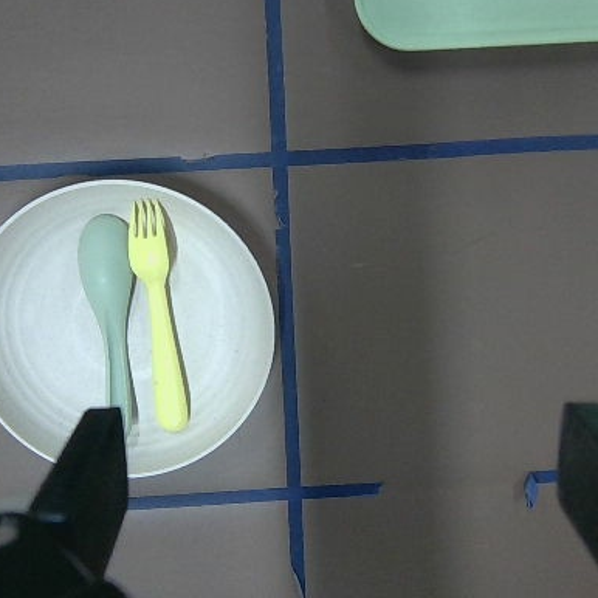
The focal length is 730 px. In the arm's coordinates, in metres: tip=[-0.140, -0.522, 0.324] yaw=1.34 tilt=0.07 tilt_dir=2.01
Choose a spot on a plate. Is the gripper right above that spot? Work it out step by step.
Plate: at (33, 343)
Where the gripper would land: (292, 227)
Offset right in the image ≈ -0.174 m
Offset up in the image ≈ -0.075 m
Image right, in the arm's axes = (cos(yaw), sin(yaw)) = (cos(1.34), sin(1.34)) = (0.229, 0.973)
Image up, in the arm's axes = (-sin(yaw), cos(yaw)) = (-0.973, 0.229)
Move = offset right × image right + offset up × image up = -0.174 × (0.229, 0.973) + (-0.075) × (-0.973, 0.229) = (0.033, -0.186) m
Goal = tip + move = (-0.140, -0.522) + (0.033, -0.186) = (-0.107, -0.708) m
Length of the move = √(0.033² + (-0.186)²) = 0.189 m
Lined up (within 0.02 m)? 0.189 ≥ 0.02, so no
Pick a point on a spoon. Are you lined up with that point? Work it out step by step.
Spoon: at (106, 270)
Where the gripper would land: (292, 227)
Offset right in the image ≈ -0.119 m
Offset up in the image ≈ -0.023 m
Image right, in the arm's axes = (cos(yaw), sin(yaw)) = (cos(1.34), sin(1.34)) = (0.229, 0.973)
Image up, in the arm's axes = (-sin(yaw), cos(yaw)) = (-0.973, 0.229)
Move = offset right × image right + offset up × image up = -0.119 × (0.229, 0.973) + (-0.023) × (-0.973, 0.229) = (-0.005, -0.121) m
Goal = tip + move = (-0.140, -0.522) + (-0.005, -0.121) = (-0.145, -0.643) m
Length of the move = √((-0.005)² + (-0.121)²) = 0.121 m
Lined up (within 0.02 m)? 0.121 ≥ 0.02, so no
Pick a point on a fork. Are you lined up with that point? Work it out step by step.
Fork: at (146, 239)
Where the gripper would land: (292, 227)
Offset right in the image ≈ -0.092 m
Offset up in the image ≈ -0.003 m
Image right, in the arm's axes = (cos(yaw), sin(yaw)) = (cos(1.34), sin(1.34)) = (0.229, 0.973)
Image up, in the arm's axes = (-sin(yaw), cos(yaw)) = (-0.973, 0.229)
Move = offset right × image right + offset up × image up = -0.092 × (0.229, 0.973) + (-0.003) × (-0.973, 0.229) = (-0.018, -0.090) m
Goal = tip + move = (-0.140, -0.522) + (-0.018, -0.090) = (-0.158, -0.612) m
Length of the move = √((-0.018)² + (-0.090)²) = 0.092 m
Lined up (within 0.02 m)? 0.092 ≥ 0.02, so no
